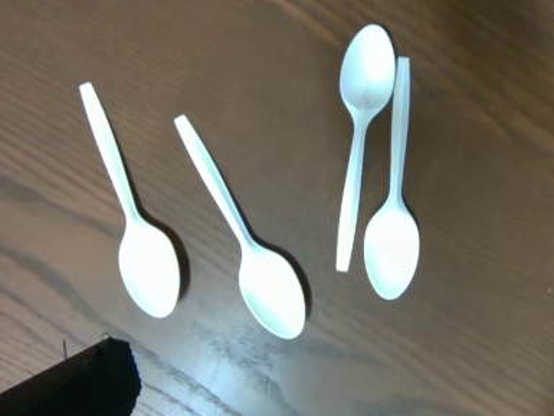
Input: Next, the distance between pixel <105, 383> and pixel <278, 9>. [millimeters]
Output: 299 millimeters
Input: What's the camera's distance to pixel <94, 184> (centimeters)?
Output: 34.1 centimeters
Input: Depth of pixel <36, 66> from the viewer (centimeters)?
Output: 34.9 centimeters
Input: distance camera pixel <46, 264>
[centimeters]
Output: 34.2 centimeters
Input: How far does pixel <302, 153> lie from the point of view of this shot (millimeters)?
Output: 327 millimeters
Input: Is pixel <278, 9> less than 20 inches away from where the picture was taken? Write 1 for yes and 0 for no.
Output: 1
